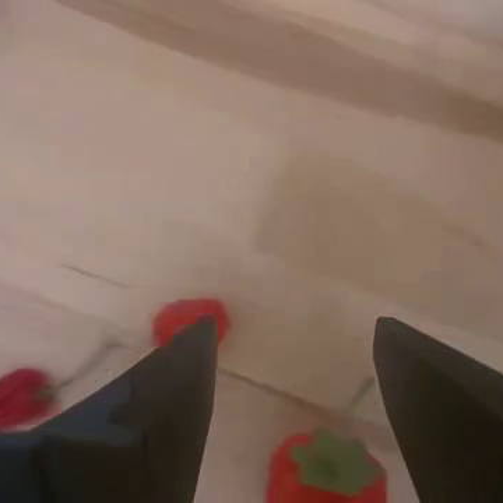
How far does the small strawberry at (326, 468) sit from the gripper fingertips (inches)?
3.2 inches
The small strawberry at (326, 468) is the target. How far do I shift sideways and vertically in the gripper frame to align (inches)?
right by 0.5 inches and down by 3.0 inches
